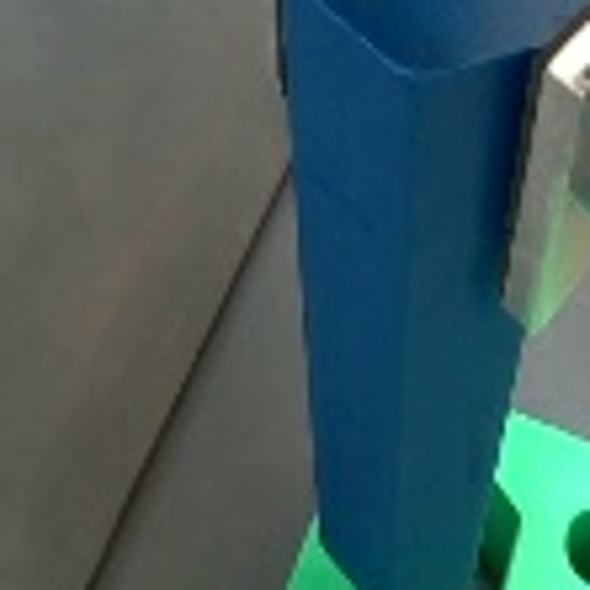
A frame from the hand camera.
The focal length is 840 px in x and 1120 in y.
Query: Estimate how far from the lens pixel (252, 18) is.
Result: about 43.4 cm
Query: From this vantage point, how far off is pixel (172, 358)?
Result: about 37.6 cm
Query: Of pixel (300, 23) and pixel (71, 209), which sits deeper in the scene?
Result: pixel (71, 209)
Query: Determine whether pixel (77, 390) is located at a distance greater than 80 cm from the camera. (Y/N)
Result: N
